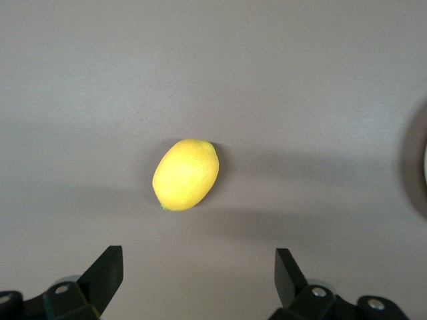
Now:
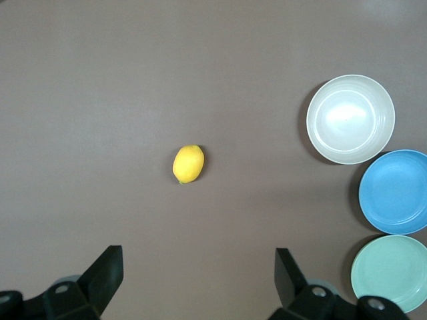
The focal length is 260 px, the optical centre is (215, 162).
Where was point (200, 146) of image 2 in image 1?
[215, 145]
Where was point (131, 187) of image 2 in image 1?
[73, 193]
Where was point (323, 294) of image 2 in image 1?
on the gripper
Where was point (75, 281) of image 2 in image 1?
on the gripper
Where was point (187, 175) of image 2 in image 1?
[179, 198]
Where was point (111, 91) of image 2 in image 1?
[67, 2]
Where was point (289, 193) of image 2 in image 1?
[354, 261]
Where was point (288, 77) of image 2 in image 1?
[410, 50]
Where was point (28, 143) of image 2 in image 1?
out of view
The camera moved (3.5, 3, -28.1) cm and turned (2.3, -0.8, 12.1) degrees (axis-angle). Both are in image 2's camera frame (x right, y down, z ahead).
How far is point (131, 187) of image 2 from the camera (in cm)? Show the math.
Match in image 1: (73, 193)
Lens distortion: small
Corrected for the turn = (73, 193) rotated by (-2.3, 0.8, -12.1) degrees = (87, 232)
Parallax in y = 232 − 187 = 45 px
Pixels from centre = 232 − 162 = 70 px
Depth = (focal length × move down − pixels from centre × move ahead) / parallax = (260 × 3 − 70 × (-28.1)) / 45 = (780 − (-1967)) / 45 = 2747 / 45 = 61.0 cm
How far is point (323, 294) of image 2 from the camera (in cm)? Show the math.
Match in image 1: it moves with the camera, so can't triangulate
Estimated depth ≈ 10.3 cm
